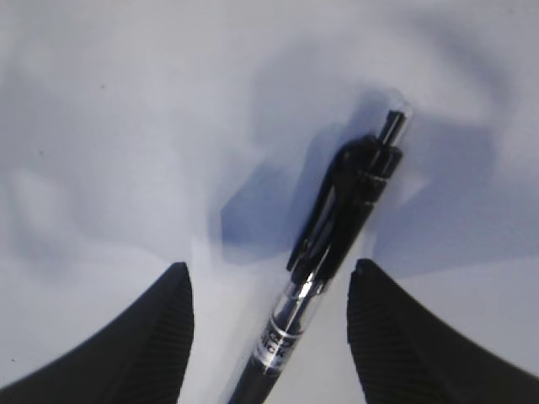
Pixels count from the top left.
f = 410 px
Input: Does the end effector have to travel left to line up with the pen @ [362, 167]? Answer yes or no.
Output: No.
